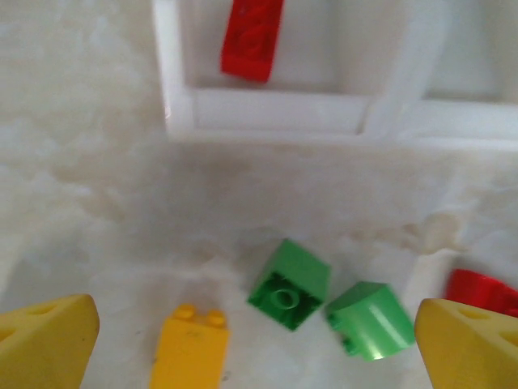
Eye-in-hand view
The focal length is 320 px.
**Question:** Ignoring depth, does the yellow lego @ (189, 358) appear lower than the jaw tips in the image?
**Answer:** Yes.

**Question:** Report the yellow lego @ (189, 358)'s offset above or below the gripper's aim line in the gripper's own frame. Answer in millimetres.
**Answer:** The up/down offset of the yellow lego @ (189, 358) from the tool axis, in the gripper's own frame, is 58 millimeters down.

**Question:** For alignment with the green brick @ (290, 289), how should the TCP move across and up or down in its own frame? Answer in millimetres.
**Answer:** The alignment correction needed for the green brick @ (290, 289) in the gripper frame is 18 millimeters right and 43 millimeters down.

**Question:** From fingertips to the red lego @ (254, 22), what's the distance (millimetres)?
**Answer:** Looks like 174 millimeters.

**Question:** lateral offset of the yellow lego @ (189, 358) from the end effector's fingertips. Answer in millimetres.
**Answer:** 30 millimeters left to line up with the yellow lego @ (189, 358).

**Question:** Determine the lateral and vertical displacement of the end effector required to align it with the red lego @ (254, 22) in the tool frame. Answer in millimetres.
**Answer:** In gripper coordinates, pointing the fingers straight at the red lego @ (254, 22) calls for a shift of 1 millimeter left and 83 millimeters up.

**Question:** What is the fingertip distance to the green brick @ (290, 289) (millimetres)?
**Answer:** 75 millimeters.

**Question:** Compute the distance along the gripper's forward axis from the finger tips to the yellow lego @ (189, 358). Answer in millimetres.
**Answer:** 28 millimeters forward.

